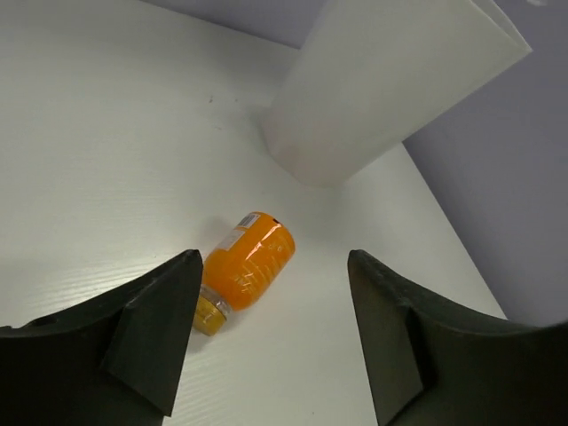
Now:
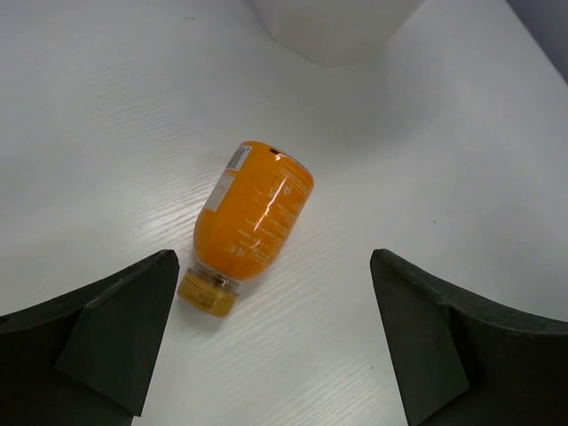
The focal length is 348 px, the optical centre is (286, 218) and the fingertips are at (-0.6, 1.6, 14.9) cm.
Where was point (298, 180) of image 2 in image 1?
[287, 244]
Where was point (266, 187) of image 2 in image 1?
[267, 242]
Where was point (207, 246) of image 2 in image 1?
[216, 273]
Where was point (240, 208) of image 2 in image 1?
[247, 252]
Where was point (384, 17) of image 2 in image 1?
[351, 162]
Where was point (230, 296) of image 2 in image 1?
[221, 317]
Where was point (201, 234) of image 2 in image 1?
[213, 265]
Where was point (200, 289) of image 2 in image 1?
[203, 305]
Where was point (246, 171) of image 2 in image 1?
[254, 229]
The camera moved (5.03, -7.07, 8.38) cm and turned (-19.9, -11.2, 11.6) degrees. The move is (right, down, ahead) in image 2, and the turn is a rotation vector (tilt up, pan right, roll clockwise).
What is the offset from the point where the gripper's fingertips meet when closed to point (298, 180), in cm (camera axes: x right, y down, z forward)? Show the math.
Match in image 1: (287, 244)
Lens distortion: small
Corrected for the turn = (287, 244) rotated by (19.9, 11.2, -11.6) degrees = (350, 112)
Disparity in y = 112 − 180 = -68 px
Pixels from centre = 112 − 218 = -106 px
Depth = (focal length × move down − pixels from centre × move ahead) ÷ disparity = (348 × (-7.07) − (-106) × 8.38) ÷ (-68) = (-2460.36 − (-888.28)) ÷ (-68) = -1572.08 ÷ (-68) = 23.1 cm
Right of the camera = (x − centre x) × depth ÷ focal length = (298 − 286) × 23.1 ÷ 348 = 0.8 cm
Down from the camera = (y − centre y) × depth ÷ focal length = (180 − 218) × 23.1 ÷ 348 = -2.5 cm
From the fingertips = (right, down, depth) − fingertips = (0.8, -2.5, 23.1) − (-0.6, 1.6, 14.9) = (1.4, -4.1, 8.2) cm
Between the fingers? no
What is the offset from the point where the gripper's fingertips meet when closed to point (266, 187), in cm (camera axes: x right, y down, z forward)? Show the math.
Match in image 1: (267, 242)
Lens distortion: small
Corrected for the turn = (267, 242) rotated by (19.9, 11.2, -11.6) degrees = (329, 115)
Disparity in y = 115 − 187 = -72 px
Pixels from centre = 115 − 218 = -103 px
Depth = (focal length × move down − pixels from centre × move ahead) ÷ disparity = (348 × (-7.07) − (-103) × 8.38) ÷ (-72) = (-2460.36 − (-863.14)) ÷ (-72) = -1597.22 ÷ (-72) = 22.2 cm
Right of the camera = (x − centre x) × depth ÷ focal length = (266 − 286) × 22.2 ÷ 348 = -1.3 cm
Down from the camera = (y − centre y) × depth ÷ focal length = (187 − 218) × 22.2 ÷ 348 = -2.0 cm
From the fingertips = (right, down, depth) − fingertips = (-1.3, -2.0, 22.2) − (-0.6, 1.6, 14.9) = (-0.7, -3.6, 7.3) cm
Between the fingers? no
